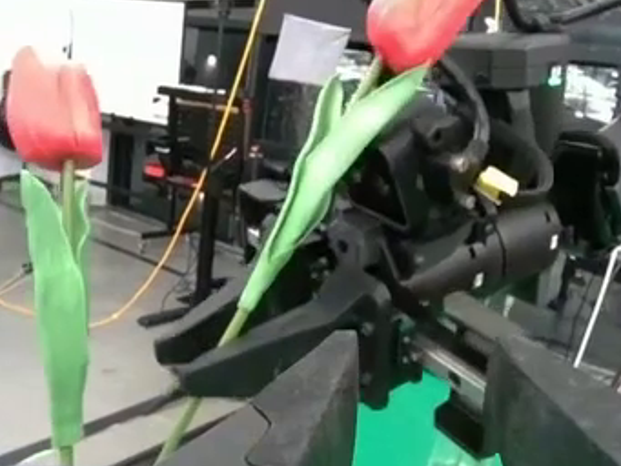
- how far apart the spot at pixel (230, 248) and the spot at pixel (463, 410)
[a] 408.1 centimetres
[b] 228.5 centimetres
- [a]
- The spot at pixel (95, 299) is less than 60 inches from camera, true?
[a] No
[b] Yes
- [a]
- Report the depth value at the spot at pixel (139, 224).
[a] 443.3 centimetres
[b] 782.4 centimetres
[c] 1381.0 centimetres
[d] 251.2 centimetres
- [a]
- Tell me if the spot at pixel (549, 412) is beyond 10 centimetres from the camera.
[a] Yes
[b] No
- [b]
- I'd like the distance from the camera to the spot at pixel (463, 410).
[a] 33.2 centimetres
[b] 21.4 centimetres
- [b]
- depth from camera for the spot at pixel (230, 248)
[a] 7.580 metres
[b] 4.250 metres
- [b]
